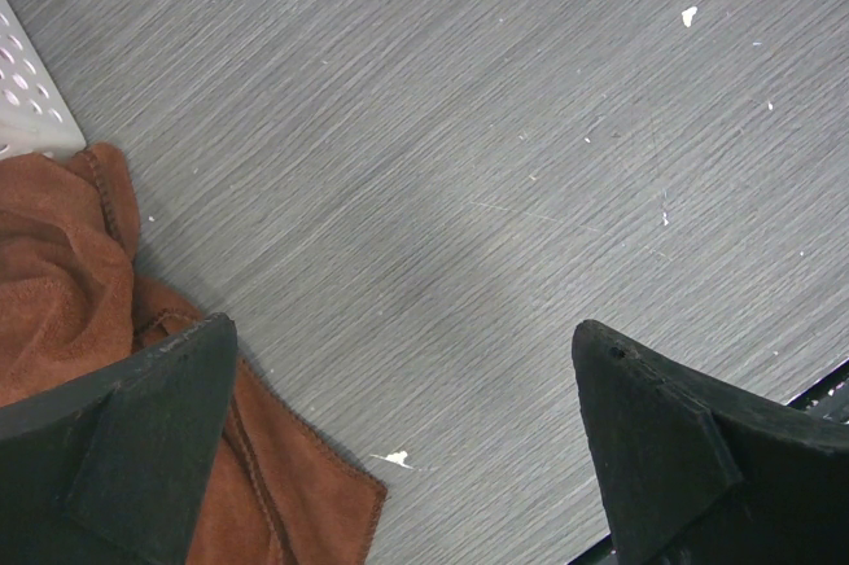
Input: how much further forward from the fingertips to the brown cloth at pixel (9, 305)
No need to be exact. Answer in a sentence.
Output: The remaining forward travel before the fingers are even with the brown cloth at pixel (9, 305) is 58 millimetres.
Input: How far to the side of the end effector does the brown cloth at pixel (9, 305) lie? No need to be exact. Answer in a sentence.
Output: For the fingers to line up with the brown cloth at pixel (9, 305), the hand should shift 174 millimetres to the left.
